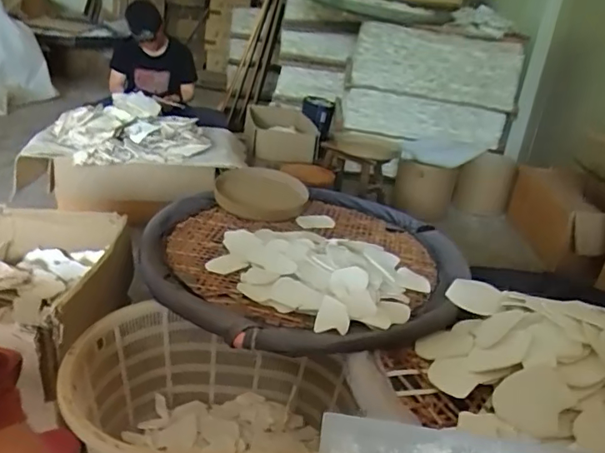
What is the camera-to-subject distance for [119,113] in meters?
2.544

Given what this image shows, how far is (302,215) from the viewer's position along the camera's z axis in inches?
69.25

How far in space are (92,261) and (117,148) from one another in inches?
39.72

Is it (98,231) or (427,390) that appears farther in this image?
(98,231)

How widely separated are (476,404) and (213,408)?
0.621m

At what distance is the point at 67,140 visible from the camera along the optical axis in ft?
7.408

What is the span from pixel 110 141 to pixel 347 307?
1.643 m

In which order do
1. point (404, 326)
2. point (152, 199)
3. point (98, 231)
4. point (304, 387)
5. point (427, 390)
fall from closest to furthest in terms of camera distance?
point (427, 390)
point (404, 326)
point (304, 387)
point (98, 231)
point (152, 199)

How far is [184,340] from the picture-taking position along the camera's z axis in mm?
1236

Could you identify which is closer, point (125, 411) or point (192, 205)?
point (125, 411)

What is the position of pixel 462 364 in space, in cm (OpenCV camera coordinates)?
(31.3, 27.0, 99.9)

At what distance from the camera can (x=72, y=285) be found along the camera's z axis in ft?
4.482

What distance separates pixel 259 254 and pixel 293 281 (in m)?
0.178

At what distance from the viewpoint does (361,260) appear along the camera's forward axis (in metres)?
1.294

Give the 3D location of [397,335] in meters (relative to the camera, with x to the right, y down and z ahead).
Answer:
(0.196, 0.225, 1.054)

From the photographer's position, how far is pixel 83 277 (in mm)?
1395

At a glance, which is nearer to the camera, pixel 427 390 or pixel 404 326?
pixel 427 390

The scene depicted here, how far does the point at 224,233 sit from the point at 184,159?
843mm

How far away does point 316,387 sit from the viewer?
4.028 ft

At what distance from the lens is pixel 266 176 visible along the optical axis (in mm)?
1973

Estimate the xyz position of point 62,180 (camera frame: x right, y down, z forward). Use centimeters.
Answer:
(-99.9, -19.2, 211.7)

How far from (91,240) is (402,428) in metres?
1.158

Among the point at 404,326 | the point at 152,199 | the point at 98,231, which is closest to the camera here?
the point at 404,326
